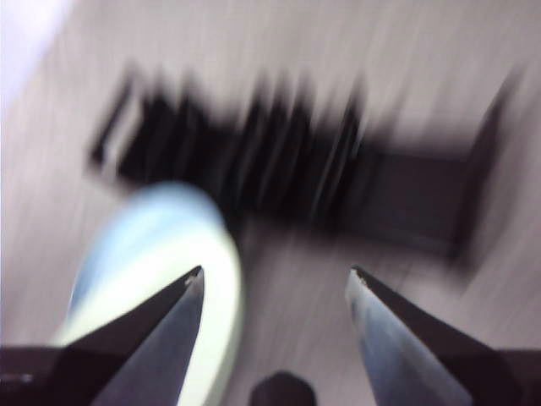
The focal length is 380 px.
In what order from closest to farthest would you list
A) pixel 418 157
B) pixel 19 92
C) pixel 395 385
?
pixel 395 385, pixel 418 157, pixel 19 92

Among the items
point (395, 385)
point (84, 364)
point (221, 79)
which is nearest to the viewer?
point (84, 364)

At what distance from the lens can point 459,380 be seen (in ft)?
0.229

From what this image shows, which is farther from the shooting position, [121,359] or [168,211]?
[168,211]

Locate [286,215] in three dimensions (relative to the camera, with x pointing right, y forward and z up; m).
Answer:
(0.009, 0.368, -0.013)

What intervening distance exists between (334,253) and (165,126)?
219 millimetres

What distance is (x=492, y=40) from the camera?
380 mm

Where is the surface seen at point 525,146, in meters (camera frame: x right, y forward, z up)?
(0.212, 0.328, 0.047)

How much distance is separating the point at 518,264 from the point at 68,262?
50.5 cm

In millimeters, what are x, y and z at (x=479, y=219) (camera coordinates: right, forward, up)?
(169, 319, -15)

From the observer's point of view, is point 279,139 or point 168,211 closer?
point 279,139

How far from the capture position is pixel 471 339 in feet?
0.282

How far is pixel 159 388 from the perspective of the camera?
0.308ft

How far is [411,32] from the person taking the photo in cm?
42.3

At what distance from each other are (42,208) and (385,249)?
504mm

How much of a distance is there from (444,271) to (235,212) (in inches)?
7.81

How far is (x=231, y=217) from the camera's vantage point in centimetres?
39.6

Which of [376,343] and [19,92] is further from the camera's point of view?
[19,92]

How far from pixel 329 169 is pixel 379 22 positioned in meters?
0.246

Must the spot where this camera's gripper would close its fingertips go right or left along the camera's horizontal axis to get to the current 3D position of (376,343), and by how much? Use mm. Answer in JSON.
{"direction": "right", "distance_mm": 28}

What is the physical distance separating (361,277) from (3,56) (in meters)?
0.893

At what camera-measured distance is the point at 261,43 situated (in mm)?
516

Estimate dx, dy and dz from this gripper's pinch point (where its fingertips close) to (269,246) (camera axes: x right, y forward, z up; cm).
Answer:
(-0.8, 25.4, -2.0)

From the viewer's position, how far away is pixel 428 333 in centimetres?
8.7

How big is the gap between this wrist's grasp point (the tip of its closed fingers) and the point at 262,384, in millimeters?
63

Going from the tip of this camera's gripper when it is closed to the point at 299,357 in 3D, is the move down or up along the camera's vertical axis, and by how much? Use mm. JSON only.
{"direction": "down", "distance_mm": 109}

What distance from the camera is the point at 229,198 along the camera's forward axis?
0.352 metres
